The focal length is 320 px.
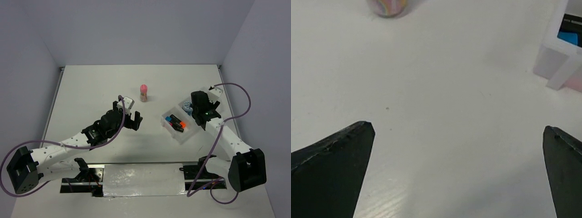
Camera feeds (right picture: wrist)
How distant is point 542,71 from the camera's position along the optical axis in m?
0.33

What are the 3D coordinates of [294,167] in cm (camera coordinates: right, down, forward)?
(-4.0, 1.7, 9.5)

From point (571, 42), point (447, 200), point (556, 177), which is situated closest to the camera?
point (556, 177)

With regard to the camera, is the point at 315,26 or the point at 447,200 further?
the point at 315,26

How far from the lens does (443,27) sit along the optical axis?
0.36m

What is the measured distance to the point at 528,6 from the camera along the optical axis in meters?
0.38

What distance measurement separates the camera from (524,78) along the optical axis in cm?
34.6

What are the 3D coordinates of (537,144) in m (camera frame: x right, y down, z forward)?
(0.106, 0.037, 0.323)

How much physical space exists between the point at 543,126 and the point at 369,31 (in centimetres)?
22.1

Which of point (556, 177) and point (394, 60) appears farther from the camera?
point (394, 60)

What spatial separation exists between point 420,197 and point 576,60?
0.19m

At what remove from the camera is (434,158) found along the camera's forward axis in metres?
0.32

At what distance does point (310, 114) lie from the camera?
330mm

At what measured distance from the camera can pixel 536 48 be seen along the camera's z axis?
358 millimetres

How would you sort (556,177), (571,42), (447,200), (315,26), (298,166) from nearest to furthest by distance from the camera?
1. (298,166)
2. (556,177)
3. (447,200)
4. (571,42)
5. (315,26)

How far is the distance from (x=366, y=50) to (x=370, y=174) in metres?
0.13

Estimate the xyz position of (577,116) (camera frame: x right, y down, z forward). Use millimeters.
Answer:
(155, 8, 333)

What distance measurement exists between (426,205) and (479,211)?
51 millimetres

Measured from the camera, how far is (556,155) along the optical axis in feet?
0.41

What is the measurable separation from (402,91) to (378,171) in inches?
3.37

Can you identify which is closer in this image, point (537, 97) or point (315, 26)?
point (537, 97)

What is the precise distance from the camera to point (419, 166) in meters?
0.32

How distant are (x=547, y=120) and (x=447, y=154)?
0.372 ft
